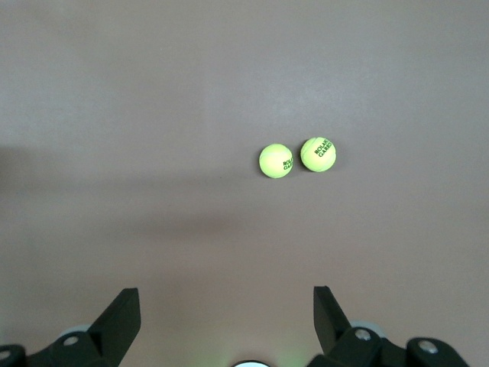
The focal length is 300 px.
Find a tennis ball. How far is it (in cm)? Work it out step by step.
Pixel: (276, 157)
Endpoints: (259, 160), (293, 160)
Span in pixels = 293 - 259 = 34 px
Real span: about 6.6 cm
Depth = focal length * real span / span in pixels = 300 * 6.6 / 34 = 58.2 cm
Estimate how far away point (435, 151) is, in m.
0.616
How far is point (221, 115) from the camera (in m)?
0.617
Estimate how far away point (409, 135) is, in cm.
61.3
